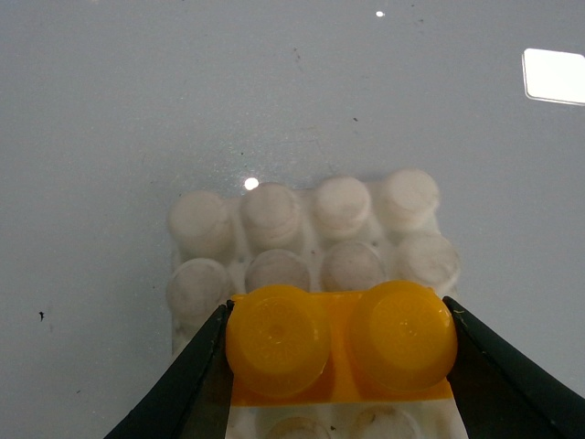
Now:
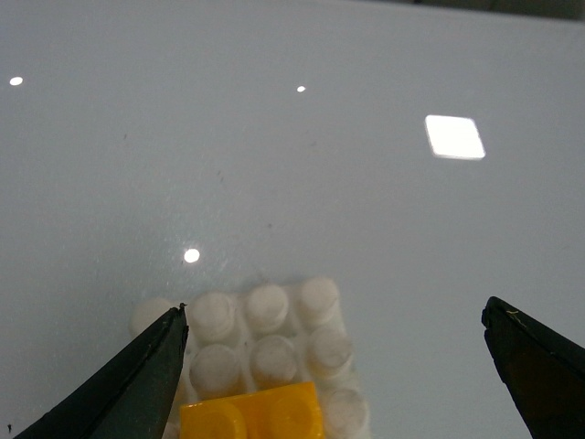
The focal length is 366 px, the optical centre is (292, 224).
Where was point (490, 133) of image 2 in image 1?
out of view
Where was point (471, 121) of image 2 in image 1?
out of view
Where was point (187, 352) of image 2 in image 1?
[240, 260]
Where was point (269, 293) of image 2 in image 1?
[346, 186]
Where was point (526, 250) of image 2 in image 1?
out of view
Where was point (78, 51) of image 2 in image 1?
out of view
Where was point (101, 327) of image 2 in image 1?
[137, 225]
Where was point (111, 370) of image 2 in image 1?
on the gripper
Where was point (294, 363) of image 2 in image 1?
[380, 277]
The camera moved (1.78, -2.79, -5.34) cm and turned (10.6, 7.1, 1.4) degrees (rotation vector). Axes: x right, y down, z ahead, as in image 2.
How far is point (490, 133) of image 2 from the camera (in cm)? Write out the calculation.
Match in image 1: out of view, so can't triangulate
Depth ~ 35.7 cm
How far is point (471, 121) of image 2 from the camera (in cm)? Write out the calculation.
Match in image 1: out of view, so can't triangulate
Depth ~ 36.4 cm
